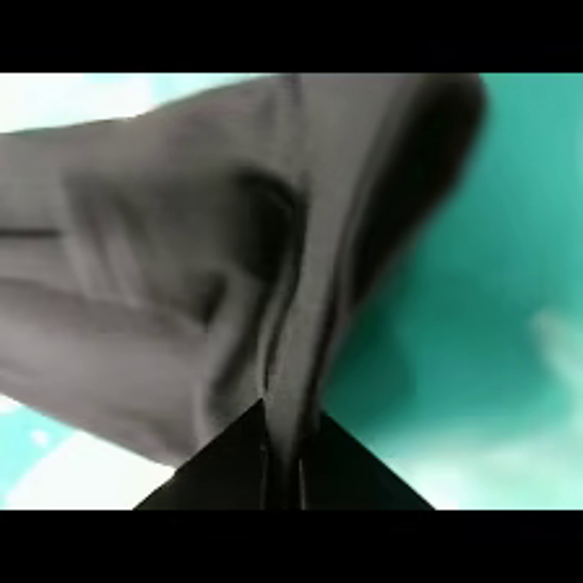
Is it the spot at [256, 488] or the spot at [402, 464] that's farther from the camera?
spot at [402, 464]
Work out how far the spot at [206, 472] is from the camera's viewpoint. I need it in cm.
11.6
How far is it from the spot at [256, 488] over to the spot at [402, 464]? I need it in cm.
10.9
